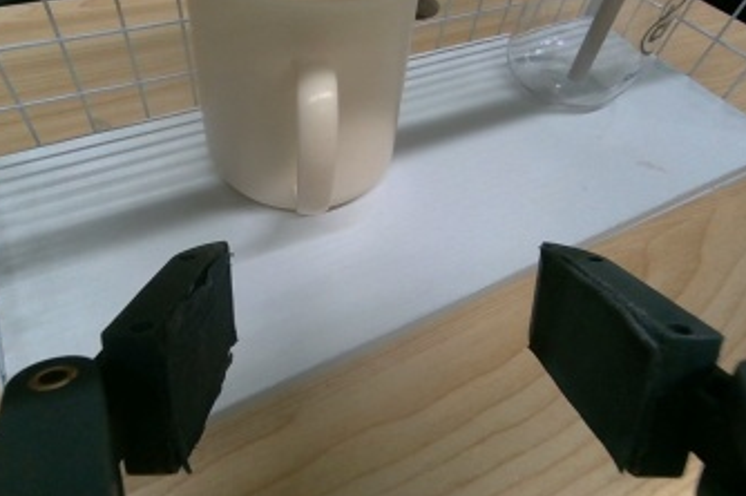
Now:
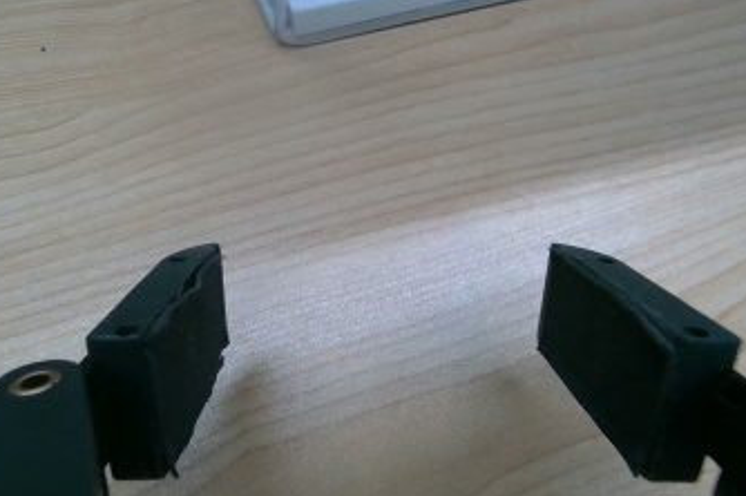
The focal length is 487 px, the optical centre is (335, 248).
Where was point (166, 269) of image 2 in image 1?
on the gripper
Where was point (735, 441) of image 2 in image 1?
on the gripper
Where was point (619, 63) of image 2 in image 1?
[403, 475]
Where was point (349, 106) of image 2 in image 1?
out of view
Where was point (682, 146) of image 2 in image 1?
out of view
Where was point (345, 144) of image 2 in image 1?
out of view
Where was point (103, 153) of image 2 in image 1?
out of view
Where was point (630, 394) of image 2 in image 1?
on the gripper
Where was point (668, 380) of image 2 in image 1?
on the gripper
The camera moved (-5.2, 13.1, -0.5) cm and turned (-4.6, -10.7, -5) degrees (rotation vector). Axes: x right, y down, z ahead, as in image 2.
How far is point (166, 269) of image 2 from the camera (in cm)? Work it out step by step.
Match in image 1: it moves with the camera, so can't triangulate
Estimated depth ~ 8.5 cm
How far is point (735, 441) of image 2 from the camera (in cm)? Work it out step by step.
Match in image 1: it moves with the camera, so can't triangulate
Estimated depth ~ 6.2 cm
